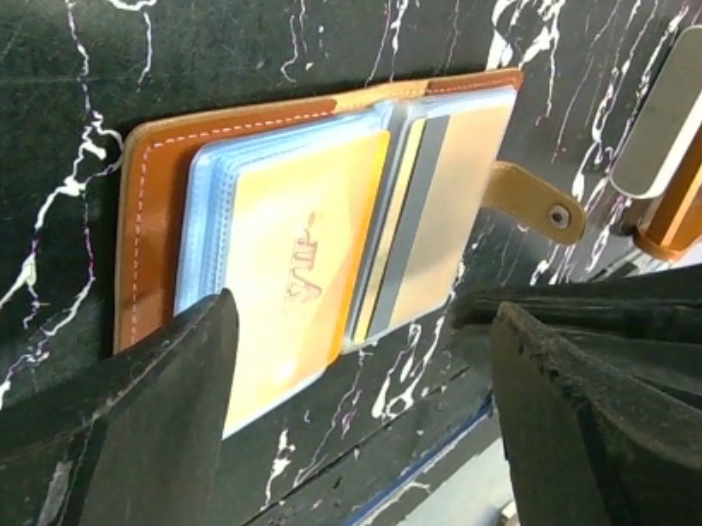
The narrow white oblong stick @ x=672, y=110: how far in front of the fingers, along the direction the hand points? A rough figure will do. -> 22 centimetres
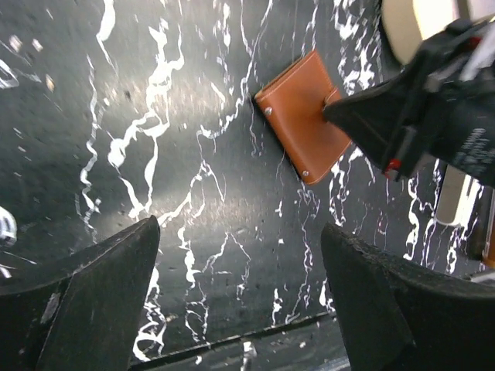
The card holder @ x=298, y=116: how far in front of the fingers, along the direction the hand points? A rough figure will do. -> 15 centimetres
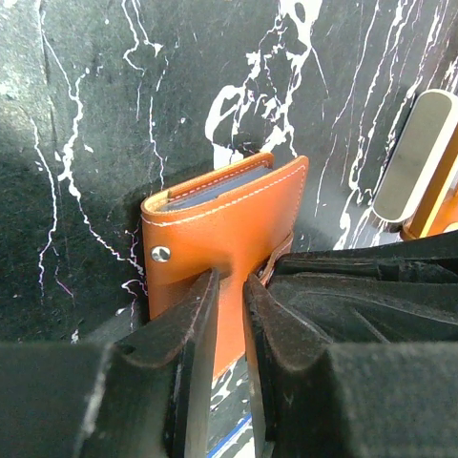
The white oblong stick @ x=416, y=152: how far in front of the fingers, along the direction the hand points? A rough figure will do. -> 15 centimetres
